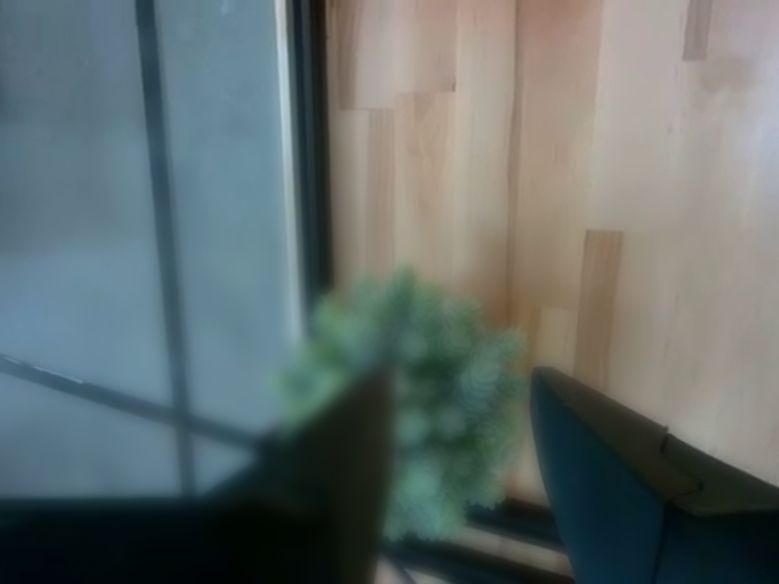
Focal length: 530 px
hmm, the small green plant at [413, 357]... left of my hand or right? Left for the small green plant at [413, 357].
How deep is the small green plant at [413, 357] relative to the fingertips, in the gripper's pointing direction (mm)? Around 144 mm forward.
